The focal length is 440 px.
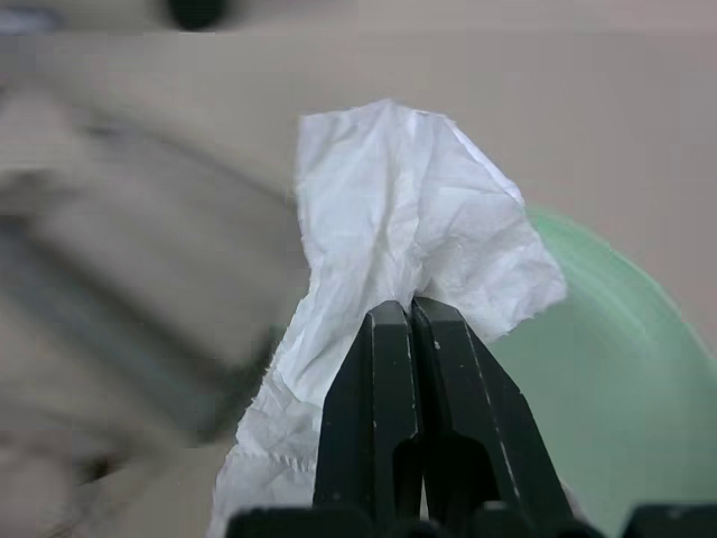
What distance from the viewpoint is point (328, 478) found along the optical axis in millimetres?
58

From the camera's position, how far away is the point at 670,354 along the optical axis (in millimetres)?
209

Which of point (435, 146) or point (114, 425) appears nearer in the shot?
point (435, 146)

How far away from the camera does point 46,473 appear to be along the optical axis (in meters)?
0.18

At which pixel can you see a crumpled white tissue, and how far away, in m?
(403, 223), 0.105 m

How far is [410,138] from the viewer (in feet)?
0.37

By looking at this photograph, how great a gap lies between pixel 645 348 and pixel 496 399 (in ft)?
0.61

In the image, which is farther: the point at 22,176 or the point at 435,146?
the point at 22,176

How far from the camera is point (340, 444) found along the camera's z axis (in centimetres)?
6.1

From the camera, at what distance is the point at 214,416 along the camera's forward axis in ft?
0.62

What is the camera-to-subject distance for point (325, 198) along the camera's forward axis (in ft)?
0.36

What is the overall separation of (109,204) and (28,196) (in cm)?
4.5

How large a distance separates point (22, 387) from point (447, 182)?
199 millimetres

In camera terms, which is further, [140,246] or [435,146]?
[140,246]

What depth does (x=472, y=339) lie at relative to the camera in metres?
0.08

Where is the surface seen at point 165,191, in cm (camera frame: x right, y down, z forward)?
(-10.6, -4.4, 25.0)

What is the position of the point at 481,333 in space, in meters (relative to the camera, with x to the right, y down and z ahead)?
(0.031, 0.015, 0.106)

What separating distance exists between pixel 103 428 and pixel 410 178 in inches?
6.56
